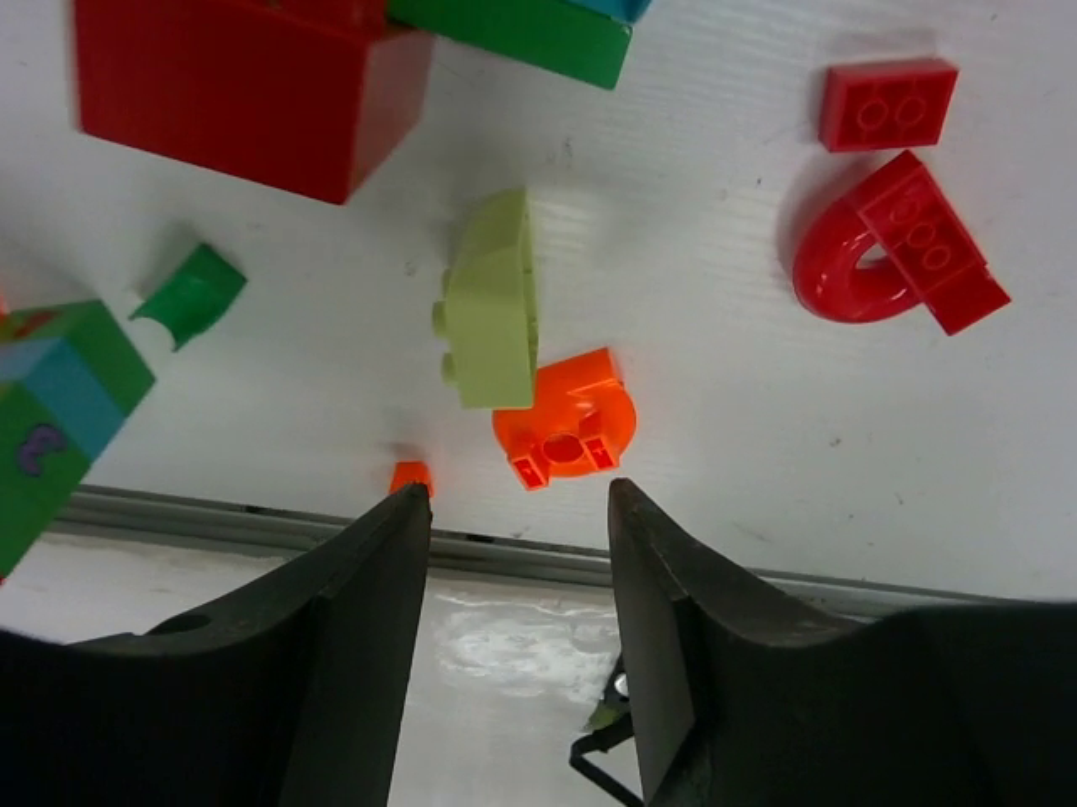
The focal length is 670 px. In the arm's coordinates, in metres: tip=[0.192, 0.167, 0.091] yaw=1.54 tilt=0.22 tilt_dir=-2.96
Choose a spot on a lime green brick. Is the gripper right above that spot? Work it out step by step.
Lime green brick: pixel (488, 315)
Where the gripper would land: (528, 402)
Error right in the image: about -0.009 m
Error up in the image: about 0.027 m
Image right, in the arm's axes = (cos(yaw), sin(yaw)) = (cos(1.54), sin(1.54)) = (0.031, 1.000)
Image up, in the arm's axes = (-sin(yaw), cos(yaw)) = (-1.000, 0.031)
Move = error right * image right + error up * image up = -0.009 * (0.031, 1.000) + 0.027 * (-1.000, 0.031) = (-0.027, -0.008) m
New position = tip + move = (0.192, 0.167) + (-0.027, -0.008) = (0.165, 0.159) m
Length of the move = sqrt((-0.027)^2 + (-0.008)^2) = 0.028 m
Lined up (within 0.02 m)? 0.028 >= 0.02, so no
